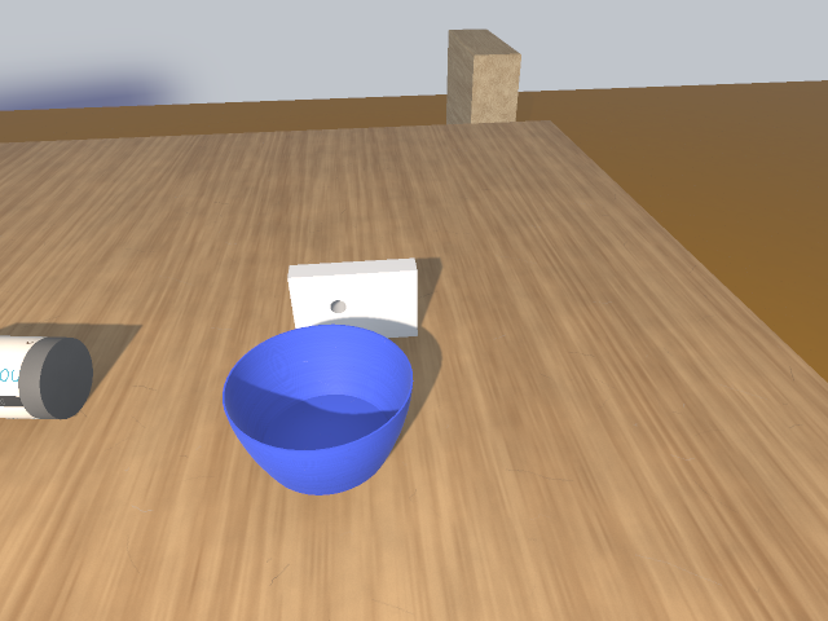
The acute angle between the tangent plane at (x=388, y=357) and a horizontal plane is 80 deg.
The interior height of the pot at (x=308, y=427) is 55 mm.
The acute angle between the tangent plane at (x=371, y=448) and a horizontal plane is 79 deg.
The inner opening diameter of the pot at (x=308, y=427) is 119 mm.
